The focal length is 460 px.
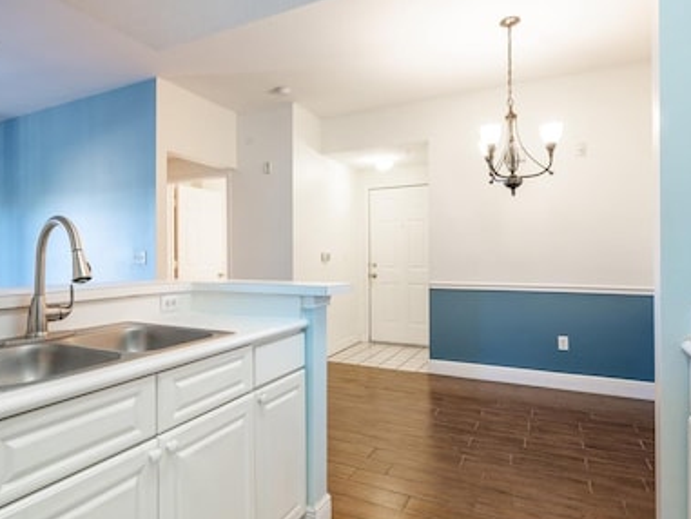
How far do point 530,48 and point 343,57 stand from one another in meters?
1.36

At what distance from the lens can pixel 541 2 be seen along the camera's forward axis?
2.99 metres

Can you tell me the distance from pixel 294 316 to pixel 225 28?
142 cm

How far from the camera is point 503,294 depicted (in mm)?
4487

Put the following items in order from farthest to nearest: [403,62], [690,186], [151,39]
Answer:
[403,62], [151,39], [690,186]

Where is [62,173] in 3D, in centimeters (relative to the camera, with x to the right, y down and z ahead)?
(-281, -85, 420)

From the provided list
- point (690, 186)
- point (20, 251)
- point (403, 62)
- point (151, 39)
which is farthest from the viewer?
point (20, 251)

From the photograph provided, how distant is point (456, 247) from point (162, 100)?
3.01 meters

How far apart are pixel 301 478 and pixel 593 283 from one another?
329 centimetres

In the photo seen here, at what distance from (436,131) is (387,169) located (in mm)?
1130

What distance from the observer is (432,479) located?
2.51m

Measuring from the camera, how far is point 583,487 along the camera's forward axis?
2539 millimetres

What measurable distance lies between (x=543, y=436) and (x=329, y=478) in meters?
1.50

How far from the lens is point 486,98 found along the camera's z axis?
4.45 m

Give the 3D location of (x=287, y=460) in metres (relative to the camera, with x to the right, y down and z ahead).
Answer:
(-0.23, 0.76, 1.75)

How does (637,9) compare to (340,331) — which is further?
(340,331)

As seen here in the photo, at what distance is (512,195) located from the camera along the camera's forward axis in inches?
164

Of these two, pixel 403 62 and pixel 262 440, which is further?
pixel 403 62

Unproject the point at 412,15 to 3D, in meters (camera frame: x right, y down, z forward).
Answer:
(0.39, -1.54, 3.01)

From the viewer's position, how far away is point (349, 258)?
231 inches

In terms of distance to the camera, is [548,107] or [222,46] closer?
[222,46]

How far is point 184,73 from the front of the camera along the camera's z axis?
368cm

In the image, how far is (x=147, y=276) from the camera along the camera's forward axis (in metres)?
3.74
